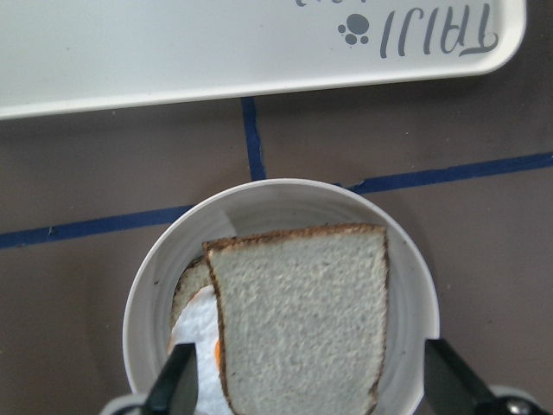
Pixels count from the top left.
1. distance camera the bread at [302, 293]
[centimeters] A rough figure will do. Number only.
23
